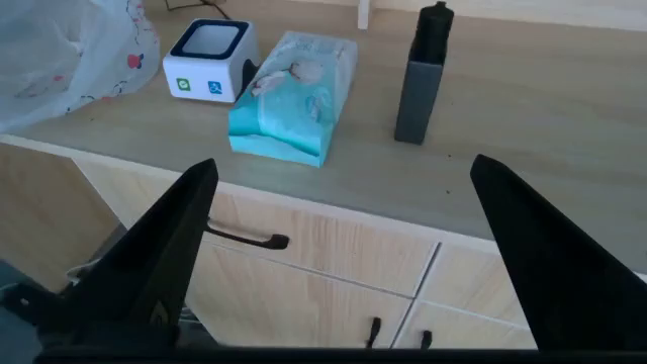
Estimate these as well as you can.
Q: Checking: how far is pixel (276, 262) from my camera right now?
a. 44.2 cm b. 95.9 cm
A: a
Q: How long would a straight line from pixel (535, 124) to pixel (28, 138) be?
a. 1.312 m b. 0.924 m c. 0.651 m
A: c
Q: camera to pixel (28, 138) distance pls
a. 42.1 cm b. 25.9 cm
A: a
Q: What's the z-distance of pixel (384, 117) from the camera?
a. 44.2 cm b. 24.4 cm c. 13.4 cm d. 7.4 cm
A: a
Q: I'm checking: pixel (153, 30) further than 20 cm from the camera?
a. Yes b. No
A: a
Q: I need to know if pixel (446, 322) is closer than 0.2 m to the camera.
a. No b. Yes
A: a
